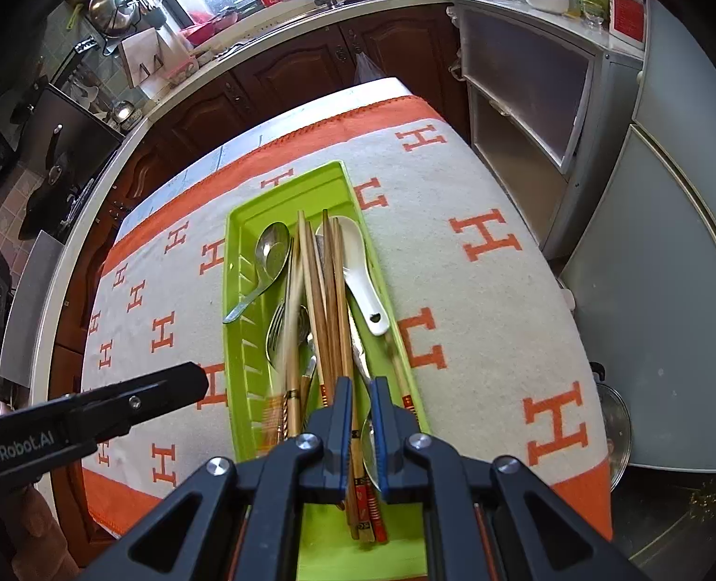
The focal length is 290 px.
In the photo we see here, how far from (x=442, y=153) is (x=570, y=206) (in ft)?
1.561

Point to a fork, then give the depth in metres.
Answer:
[276, 324], 0.214 metres

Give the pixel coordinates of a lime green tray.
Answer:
[240,212]

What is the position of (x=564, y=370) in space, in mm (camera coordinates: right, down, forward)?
(138, 51, 150)

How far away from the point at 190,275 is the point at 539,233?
2.735 ft

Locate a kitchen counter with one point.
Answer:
(265, 48)

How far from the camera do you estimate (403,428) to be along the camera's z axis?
8.5 centimetres

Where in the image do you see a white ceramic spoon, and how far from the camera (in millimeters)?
[359,268], 212 millimeters

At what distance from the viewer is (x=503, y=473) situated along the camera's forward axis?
0.057 metres

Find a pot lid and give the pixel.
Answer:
(612, 423)

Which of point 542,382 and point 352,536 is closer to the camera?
point 352,536

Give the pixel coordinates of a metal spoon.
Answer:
(272,250)

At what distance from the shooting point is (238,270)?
0.226 m

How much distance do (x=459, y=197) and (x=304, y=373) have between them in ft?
0.637

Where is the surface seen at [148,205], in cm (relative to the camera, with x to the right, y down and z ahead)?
(-44.1, -18.8, 47.0)

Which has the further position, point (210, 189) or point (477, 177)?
point (210, 189)

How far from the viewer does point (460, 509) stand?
4.8cm

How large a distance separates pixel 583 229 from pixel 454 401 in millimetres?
678

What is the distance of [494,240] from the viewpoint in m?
0.206

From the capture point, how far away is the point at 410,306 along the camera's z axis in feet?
0.668

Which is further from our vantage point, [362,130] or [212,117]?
[212,117]

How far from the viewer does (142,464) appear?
0.210 m

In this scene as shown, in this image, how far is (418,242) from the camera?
0.738 feet
